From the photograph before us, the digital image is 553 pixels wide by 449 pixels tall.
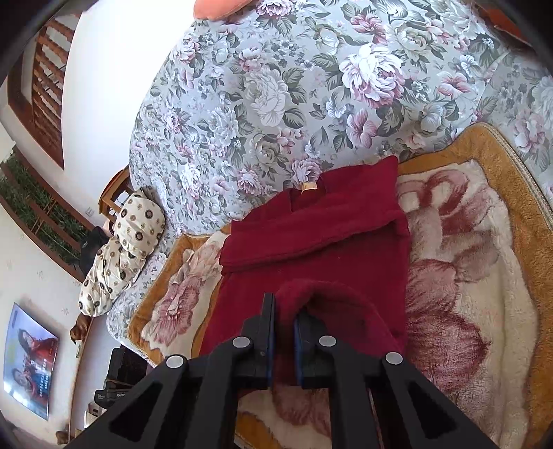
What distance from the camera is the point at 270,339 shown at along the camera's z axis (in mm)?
76

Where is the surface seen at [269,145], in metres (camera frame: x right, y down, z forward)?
(-0.016, -0.177, 0.456)

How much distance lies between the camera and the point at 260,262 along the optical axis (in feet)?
1.216

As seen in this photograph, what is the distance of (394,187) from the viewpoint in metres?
0.267

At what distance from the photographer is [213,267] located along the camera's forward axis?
21.10 inches

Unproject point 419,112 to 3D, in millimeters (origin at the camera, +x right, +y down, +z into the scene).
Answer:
(232, -192, 261)

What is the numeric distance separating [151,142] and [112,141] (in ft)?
2.692

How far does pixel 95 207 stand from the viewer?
1.489 meters

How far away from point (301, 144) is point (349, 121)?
11.1 cm

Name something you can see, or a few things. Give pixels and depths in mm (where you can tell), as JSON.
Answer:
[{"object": "cream patterned pillow", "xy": [127, 249], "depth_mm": 680}, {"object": "dark red garment", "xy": [311, 235], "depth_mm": 318}, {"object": "poster", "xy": [29, 360]}, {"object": "small tan label", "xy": [308, 186], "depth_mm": 448}, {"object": "flowered bedsheet", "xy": [276, 85], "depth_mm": 386}, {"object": "plush blanket", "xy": [478, 277]}]

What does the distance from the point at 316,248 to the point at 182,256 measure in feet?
2.077

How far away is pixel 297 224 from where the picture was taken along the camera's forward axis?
36.9 centimetres

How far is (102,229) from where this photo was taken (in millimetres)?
1519

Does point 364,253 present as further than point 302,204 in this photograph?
No

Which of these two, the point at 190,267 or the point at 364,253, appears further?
the point at 190,267

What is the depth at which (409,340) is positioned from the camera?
0.487ft

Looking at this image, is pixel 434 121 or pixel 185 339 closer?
pixel 434 121

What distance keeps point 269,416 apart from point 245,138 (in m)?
0.534
